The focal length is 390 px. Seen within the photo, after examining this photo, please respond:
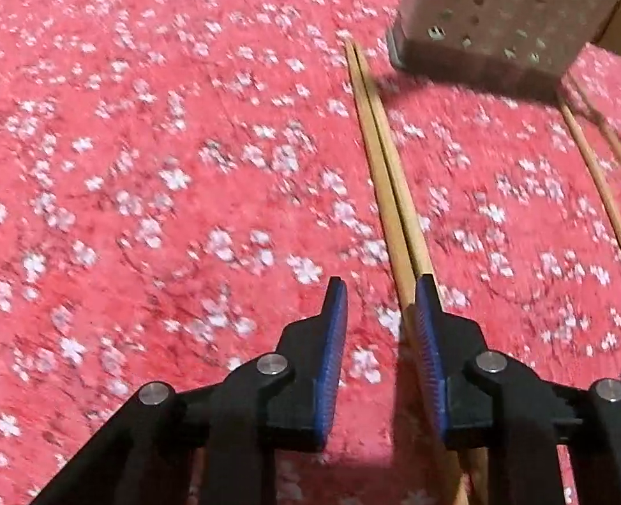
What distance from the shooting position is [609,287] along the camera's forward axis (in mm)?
157

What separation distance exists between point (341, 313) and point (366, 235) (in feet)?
0.184

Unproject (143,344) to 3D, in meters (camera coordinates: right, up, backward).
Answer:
(-0.059, -0.033, -0.127)

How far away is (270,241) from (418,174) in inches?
3.12

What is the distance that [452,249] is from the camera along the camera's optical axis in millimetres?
160

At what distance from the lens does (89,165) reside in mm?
160

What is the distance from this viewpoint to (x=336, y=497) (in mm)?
109

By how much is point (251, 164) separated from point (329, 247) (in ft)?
0.170

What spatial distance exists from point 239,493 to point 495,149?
20.5 centimetres

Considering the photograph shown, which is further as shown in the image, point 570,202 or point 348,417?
point 570,202

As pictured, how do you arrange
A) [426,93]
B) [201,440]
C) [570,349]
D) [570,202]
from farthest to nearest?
[426,93] > [570,202] > [570,349] > [201,440]

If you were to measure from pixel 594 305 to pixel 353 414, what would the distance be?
12.5 centimetres

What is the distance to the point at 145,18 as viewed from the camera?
225 mm

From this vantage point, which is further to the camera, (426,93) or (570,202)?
(426,93)

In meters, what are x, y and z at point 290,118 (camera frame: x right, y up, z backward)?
(-0.011, 0.066, -0.189)

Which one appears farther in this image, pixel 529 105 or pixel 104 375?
pixel 529 105

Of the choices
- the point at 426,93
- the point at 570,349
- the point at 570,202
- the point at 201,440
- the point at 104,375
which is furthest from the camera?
the point at 426,93

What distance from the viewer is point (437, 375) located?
8.0 centimetres

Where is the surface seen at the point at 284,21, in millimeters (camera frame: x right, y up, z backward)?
(-23, 156, -238)

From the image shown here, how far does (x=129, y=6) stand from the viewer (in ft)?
0.761

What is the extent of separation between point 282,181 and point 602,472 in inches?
6.03

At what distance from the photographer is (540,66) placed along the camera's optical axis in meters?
0.210

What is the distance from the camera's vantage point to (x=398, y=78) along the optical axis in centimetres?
22.0
